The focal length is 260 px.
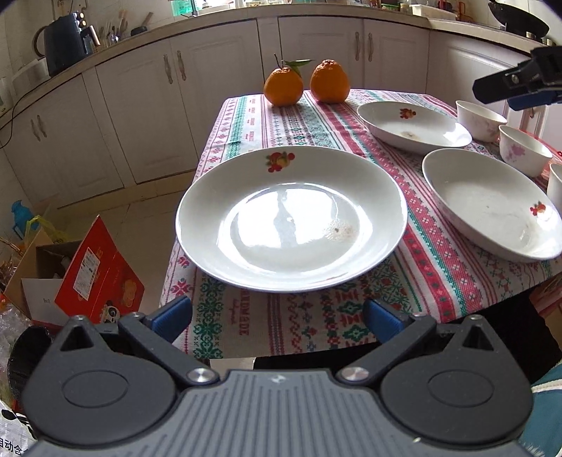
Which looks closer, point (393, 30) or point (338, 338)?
point (338, 338)

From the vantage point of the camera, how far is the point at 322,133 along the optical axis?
0.36m

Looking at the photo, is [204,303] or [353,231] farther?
[353,231]

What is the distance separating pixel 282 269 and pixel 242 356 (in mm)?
67

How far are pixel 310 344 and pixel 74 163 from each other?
151.9cm

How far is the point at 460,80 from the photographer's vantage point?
78.9 cm

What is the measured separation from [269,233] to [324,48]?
109.3cm

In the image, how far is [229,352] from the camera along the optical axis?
0.15 m

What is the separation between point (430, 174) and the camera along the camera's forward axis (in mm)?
226

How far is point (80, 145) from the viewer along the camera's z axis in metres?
1.00

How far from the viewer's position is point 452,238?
195mm

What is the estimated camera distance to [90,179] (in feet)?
3.77

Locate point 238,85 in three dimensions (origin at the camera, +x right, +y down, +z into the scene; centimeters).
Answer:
(-17.3, -65.5, 99.5)

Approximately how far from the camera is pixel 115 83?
854 millimetres

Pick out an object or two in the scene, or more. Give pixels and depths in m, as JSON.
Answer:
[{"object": "red carton", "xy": [98, 278], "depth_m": 0.615}]

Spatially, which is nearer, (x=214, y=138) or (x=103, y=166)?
(x=214, y=138)

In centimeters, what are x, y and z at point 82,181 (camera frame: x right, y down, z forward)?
(-109.7, -31.0, 114.3)

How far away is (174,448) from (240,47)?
3.882 ft
